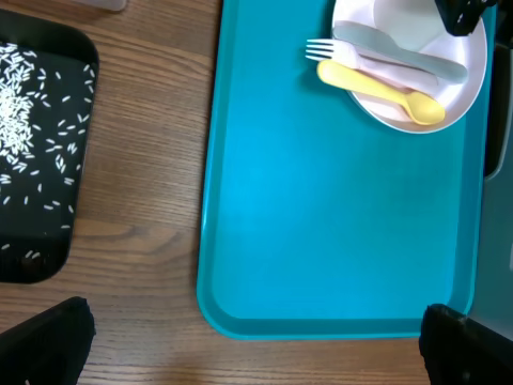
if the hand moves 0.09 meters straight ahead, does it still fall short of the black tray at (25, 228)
Yes

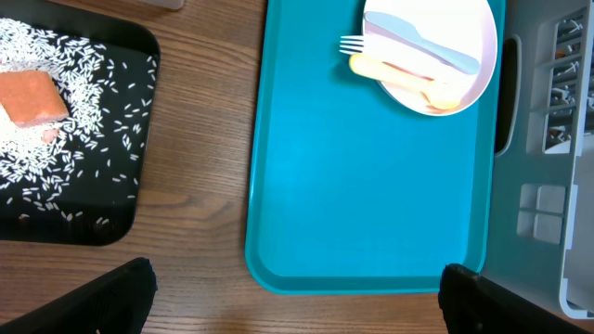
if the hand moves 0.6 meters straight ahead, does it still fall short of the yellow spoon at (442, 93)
No

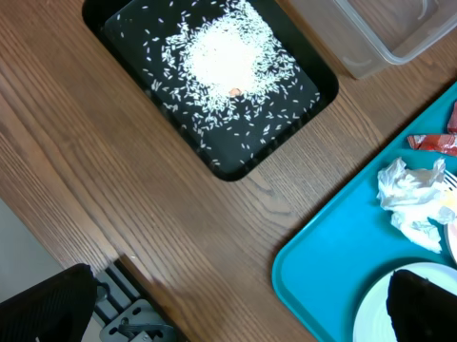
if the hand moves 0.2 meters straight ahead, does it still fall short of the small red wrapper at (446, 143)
Yes

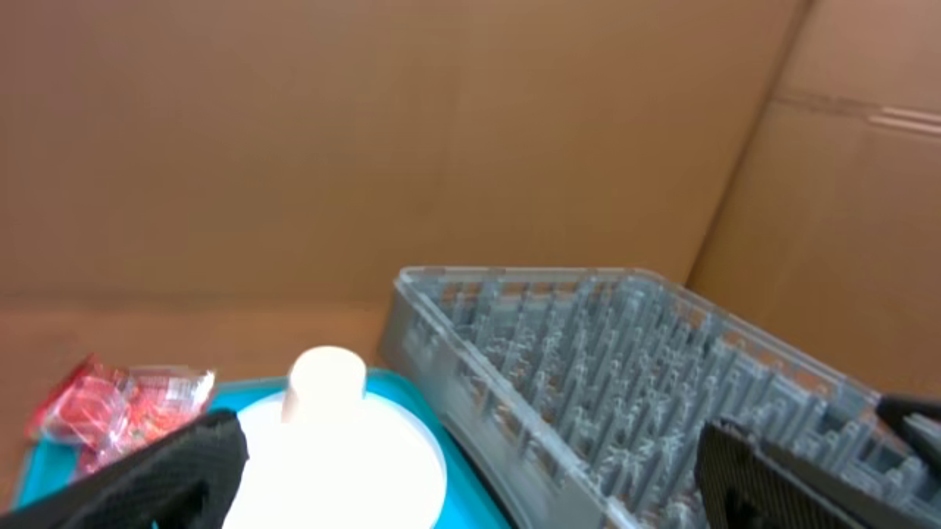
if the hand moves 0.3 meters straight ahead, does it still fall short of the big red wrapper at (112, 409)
No

